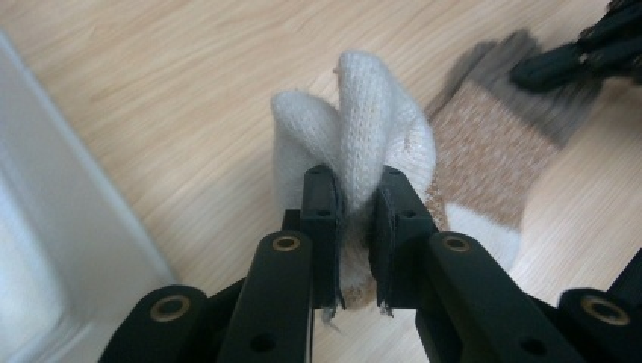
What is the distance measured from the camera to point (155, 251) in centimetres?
21.3

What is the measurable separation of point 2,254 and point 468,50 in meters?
0.328

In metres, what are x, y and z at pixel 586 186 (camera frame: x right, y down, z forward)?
(0.201, 0.004, 0.247)

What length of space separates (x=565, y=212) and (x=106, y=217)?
0.325m

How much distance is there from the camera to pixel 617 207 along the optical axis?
243 mm

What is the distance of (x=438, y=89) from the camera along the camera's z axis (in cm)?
27.0

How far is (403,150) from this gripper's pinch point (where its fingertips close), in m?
0.029

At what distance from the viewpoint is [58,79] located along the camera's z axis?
25.8 cm

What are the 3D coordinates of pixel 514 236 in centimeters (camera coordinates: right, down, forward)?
(13.5, 3.8, 22.8)

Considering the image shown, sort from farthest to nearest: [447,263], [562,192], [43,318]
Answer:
[562,192] > [43,318] > [447,263]

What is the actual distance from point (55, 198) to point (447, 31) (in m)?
0.337

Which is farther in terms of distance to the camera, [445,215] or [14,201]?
[445,215]

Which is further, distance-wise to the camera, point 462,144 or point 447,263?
point 462,144

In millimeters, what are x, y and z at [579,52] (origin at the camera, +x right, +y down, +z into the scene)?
(179, -90, 227)

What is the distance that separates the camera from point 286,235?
0.245 feet

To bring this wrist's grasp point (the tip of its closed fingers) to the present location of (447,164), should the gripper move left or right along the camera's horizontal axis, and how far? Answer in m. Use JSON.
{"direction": "right", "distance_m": 0.081}

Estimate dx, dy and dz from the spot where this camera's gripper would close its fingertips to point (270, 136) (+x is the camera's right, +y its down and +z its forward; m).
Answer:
(-0.048, -0.042, 0.136)

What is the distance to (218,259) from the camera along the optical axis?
218 millimetres

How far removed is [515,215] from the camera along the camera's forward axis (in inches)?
9.14

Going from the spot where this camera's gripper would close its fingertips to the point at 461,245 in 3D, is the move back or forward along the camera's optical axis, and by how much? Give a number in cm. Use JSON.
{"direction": "back", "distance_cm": 4.2}

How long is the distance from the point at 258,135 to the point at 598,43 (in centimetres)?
24.4

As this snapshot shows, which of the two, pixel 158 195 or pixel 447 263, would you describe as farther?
pixel 158 195

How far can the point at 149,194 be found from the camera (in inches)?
9.08

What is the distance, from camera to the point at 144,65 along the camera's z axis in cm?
26.6

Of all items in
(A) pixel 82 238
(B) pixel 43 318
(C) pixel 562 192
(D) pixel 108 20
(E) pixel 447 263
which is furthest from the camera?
(D) pixel 108 20

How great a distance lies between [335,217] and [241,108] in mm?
201

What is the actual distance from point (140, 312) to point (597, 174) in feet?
1.028
